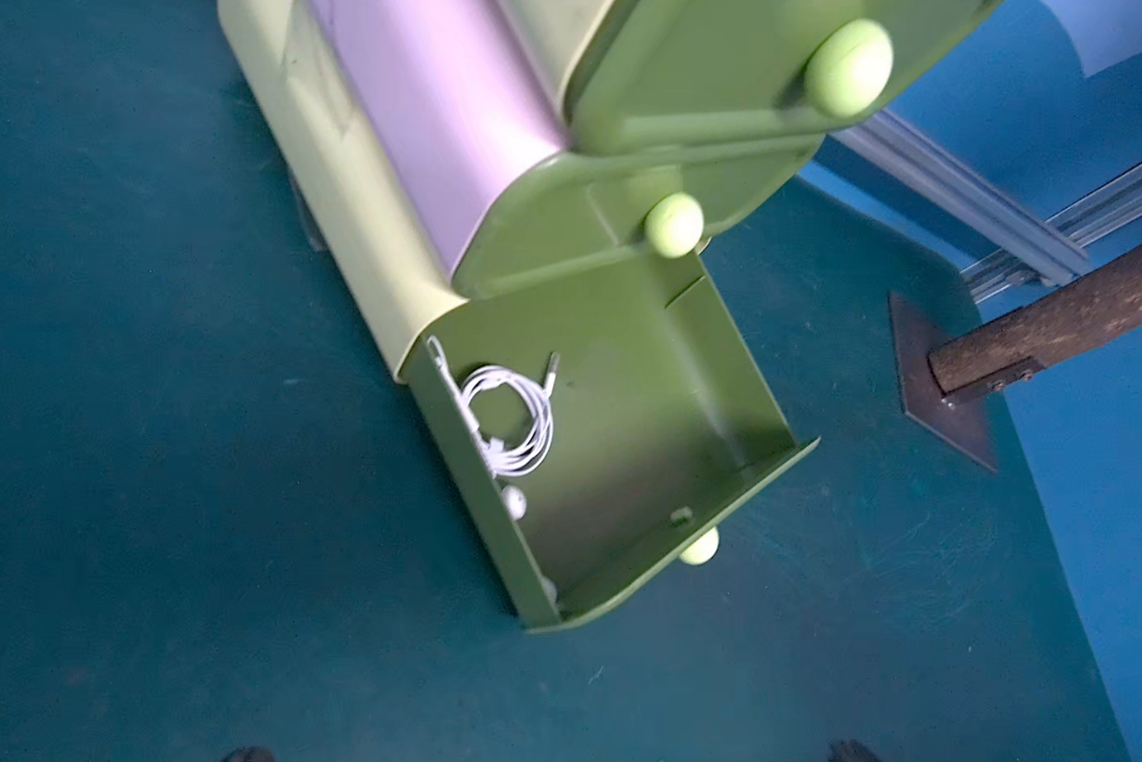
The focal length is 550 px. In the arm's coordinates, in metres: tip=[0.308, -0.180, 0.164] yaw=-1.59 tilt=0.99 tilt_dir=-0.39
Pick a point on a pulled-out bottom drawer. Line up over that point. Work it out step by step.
Pulled-out bottom drawer: pixel (653, 414)
Spot straight below the gripper: (366, 711)
Offset right in the picture: about 0.144 m
Offset up in the picture: about 0.146 m
Picture right, in the arm's axes = (cos(yaw), sin(yaw)) = (cos(-1.59), sin(-1.59)) = (-0.019, -1.000)
Picture up, in the arm's axes = (-sin(yaw), cos(yaw)) = (1.000, -0.019)
Move = offset right * picture right + offset up * picture up = 0.144 * (-0.019, -1.000) + 0.146 * (1.000, -0.019) = (0.143, -0.147) m
Target = tip + move = (0.308, -0.180) + (0.143, -0.147) = (0.451, -0.327) m
Distance to move = sqrt(0.143^2 + (-0.147)^2) = 0.205 m
Already lined up (within 0.02 m)? 0.205 >= 0.02, so no
